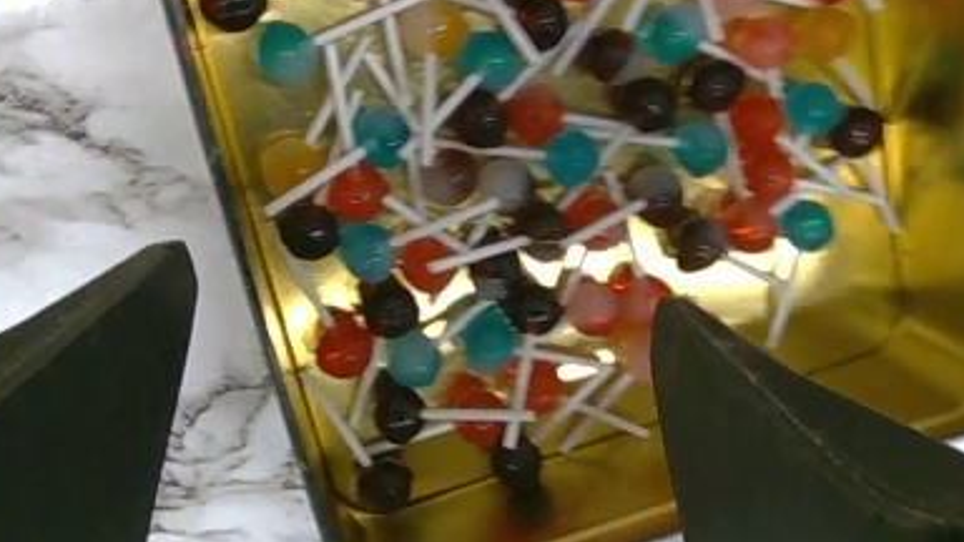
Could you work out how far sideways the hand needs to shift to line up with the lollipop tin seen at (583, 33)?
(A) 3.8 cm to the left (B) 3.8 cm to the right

B

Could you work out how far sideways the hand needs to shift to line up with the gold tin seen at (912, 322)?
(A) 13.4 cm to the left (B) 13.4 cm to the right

B

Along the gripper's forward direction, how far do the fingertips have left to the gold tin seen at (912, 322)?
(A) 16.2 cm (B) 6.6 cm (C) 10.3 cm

B

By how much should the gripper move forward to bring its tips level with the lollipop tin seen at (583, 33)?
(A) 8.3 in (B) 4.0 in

B

